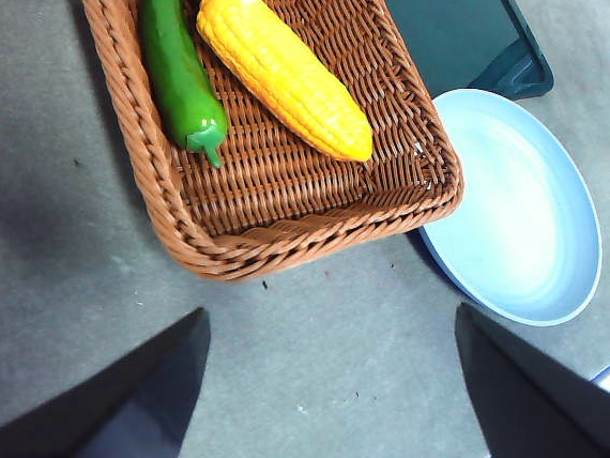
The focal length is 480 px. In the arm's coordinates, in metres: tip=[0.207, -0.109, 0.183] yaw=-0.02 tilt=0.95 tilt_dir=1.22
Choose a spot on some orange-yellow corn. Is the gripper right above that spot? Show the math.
Orange-yellow corn: at (258, 46)
Going straight down, the gripper lands at: (203, 405)
Error right in the image ≈ -0.006 m (as if seen from straight overhead; perspective puts the point's pixel right of the landing spot)
Error up in the image ≈ 0.195 m
Image right, in the arm's axes = (cos(yaw), sin(yaw)) = (cos(-0.02), sin(-0.02)) = (1.000, -0.020)
Image up, in the arm's axes = (-sin(yaw), cos(yaw)) = (0.020, 1.000)
Move = error right × image right + error up × image up = -0.006 × (1.000, -0.020) + 0.195 × (0.020, 1.000) = (-0.002, 0.195) m
Goal = tip + move = (0.207, -0.109) + (-0.002, 0.195) = (0.205, 0.086) m
Length of the move = √((-0.002)² + 0.195²) = 0.195 m
Lined up (within 0.02 m)? 0.195 ≥ 0.02, so no
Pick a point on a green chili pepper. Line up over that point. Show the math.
Green chili pepper: at (196, 123)
Going straight down, the gripper lands at: (203, 405)
Error right in the image ≈ -0.033 m
Error up in the image ≈ 0.134 m
Image right, in the arm's axes = (cos(yaw), sin(yaw)) = (cos(-0.02), sin(-0.02)) = (1.000, -0.020)
Image up, in the arm's axes = (-sin(yaw), cos(yaw)) = (0.020, 1.000)
Move = error right × image right + error up × image up = -0.033 × (1.000, -0.020) + 0.134 × (0.020, 1.000) = (-0.030, 0.135) m
Goal = tip + move = (0.207, -0.109) + (-0.030, 0.135) = (0.177, 0.026) m
Length of the move = √((-0.030)² + 0.135²) = 0.138 m
Lined up to begin with (within 0.02 m)? 0.138 ≥ 0.02, so no
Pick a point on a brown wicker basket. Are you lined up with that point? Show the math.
Brown wicker basket: at (281, 205)
Going straight down, the gripper lands at: (203, 405)
Error right in the image ≈ 0.032 m
Error up in the image ≈ 0.120 m
Image right, in the arm's axes = (cos(yaw), sin(yaw)) = (cos(-0.02), sin(-0.02)) = (1.000, -0.020)
Image up, in the arm's axes = (-sin(yaw), cos(yaw)) = (0.020, 1.000)
Move = error right × image right + error up × image up = 0.032 × (1.000, -0.020) + 0.120 × (0.020, 1.000) = (0.034, 0.119) m
Goal = tip + move = (0.207, -0.109) + (0.034, 0.119) = (0.241, 0.010) m
Length of the move = √(0.034² + 0.119²) = 0.124 m
Lined up (within 0.02 m)? 0.124 ≥ 0.02, so no
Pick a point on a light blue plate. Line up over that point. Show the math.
Light blue plate: at (520, 246)
Going straight down, the gripper lands at: (203, 405)
Error right in the image ≈ 0.248 m
Error up in the image ≈ 0.136 m
Image right, in the arm's axes = (cos(yaw), sin(yaw)) = (cos(-0.02), sin(-0.02)) = (1.000, -0.020)
Image up, in the arm's axes = (-sin(yaw), cos(yaw)) = (0.020, 1.000)
Move = error right × image right + error up × image up = 0.248 × (1.000, -0.020) + 0.136 × (0.020, 1.000) = (0.251, 0.131) m
Goal = tip + move = (0.207, -0.109) + (0.251, 0.131) = (0.458, 0.022) m
Length of the move = √(0.251² + 0.131²) = 0.283 m
Lined up to begin with (within 0.02 m)? 0.283 ≥ 0.02, so no
